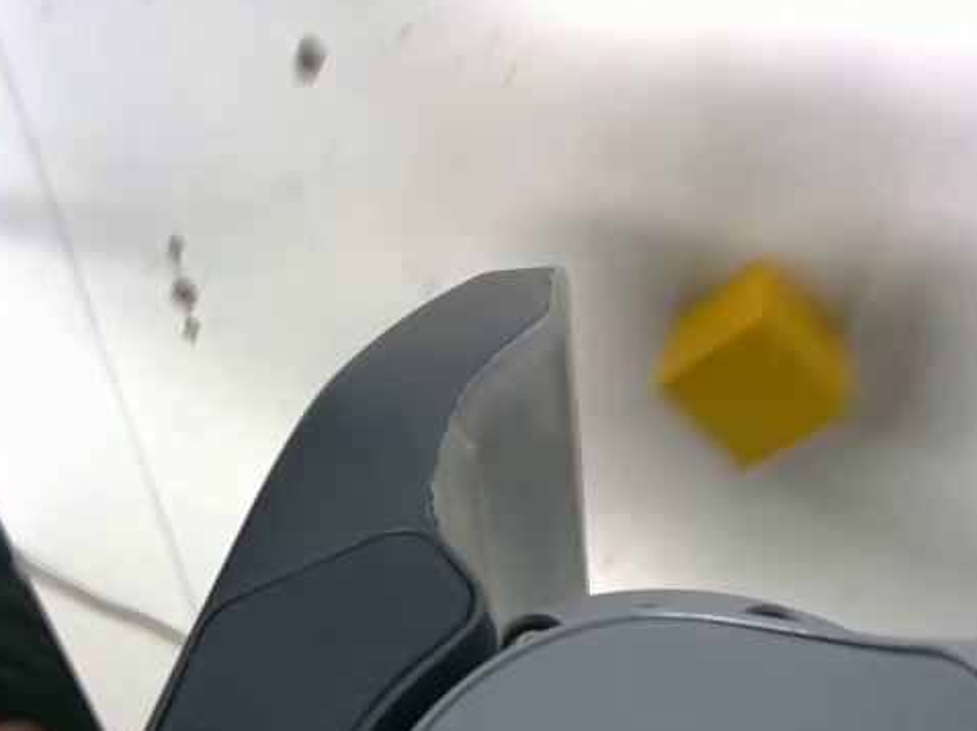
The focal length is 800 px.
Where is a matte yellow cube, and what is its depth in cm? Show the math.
Location: (754, 365)
Edges: (696, 305), (818, 427)
Apparent span = sqrt((818 - 696)^2 + (427 - 305)^2) = 173 px
Actual span ≈ 5.3 cm
Distance = focal length * actual span / apparent span = 800 * 5.3 / 173 = 24.5 cm
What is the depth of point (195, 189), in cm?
28.4
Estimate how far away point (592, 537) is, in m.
0.335
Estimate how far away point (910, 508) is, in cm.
28.9
